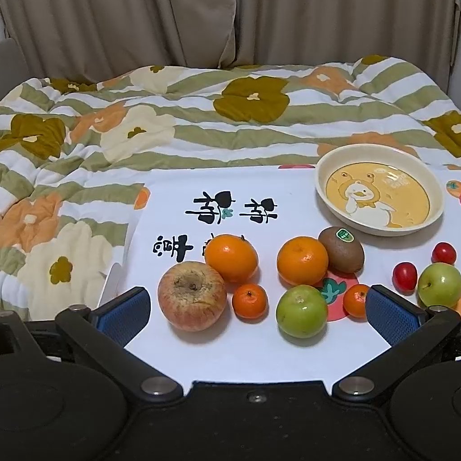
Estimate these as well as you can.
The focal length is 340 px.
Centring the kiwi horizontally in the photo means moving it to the left.
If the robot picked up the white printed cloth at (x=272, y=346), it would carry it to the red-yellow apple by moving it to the left in the frame.
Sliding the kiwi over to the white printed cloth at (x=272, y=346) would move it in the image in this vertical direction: down.
